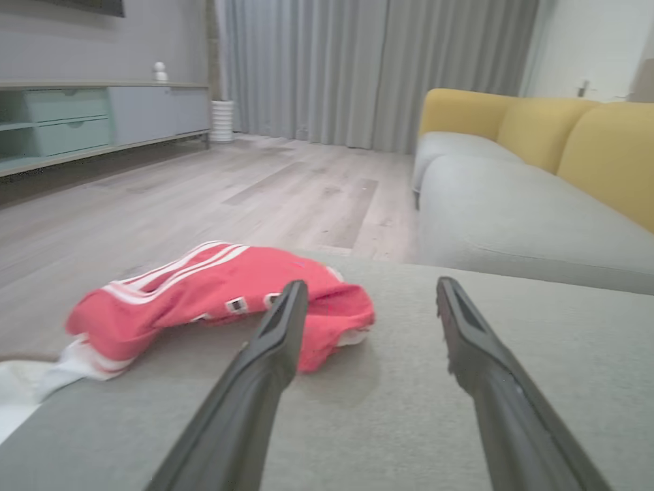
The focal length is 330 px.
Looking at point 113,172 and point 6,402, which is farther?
point 113,172

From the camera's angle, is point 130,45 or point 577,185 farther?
point 130,45

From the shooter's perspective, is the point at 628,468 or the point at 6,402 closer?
the point at 628,468

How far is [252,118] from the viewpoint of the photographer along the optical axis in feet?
12.871

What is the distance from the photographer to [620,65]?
5.032 feet

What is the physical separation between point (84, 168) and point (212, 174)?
749 mm

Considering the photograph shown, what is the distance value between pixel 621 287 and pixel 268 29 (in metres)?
3.908

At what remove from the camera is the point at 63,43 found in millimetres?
2033

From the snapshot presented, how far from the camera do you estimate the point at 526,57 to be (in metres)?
3.070

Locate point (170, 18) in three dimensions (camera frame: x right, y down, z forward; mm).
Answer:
(-1227, -1795, 2802)

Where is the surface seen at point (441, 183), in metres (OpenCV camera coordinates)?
(0.403, -0.218, 1.142)

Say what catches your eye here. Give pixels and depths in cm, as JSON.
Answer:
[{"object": "garment", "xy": [206, 301], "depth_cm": 28.6}]

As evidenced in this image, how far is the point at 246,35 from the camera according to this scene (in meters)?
3.606

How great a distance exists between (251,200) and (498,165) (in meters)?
1.223

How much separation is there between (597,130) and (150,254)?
173.5cm

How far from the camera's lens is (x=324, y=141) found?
382.8cm

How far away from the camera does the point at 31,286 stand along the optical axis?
3.380 ft

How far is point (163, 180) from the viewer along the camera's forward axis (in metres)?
2.071
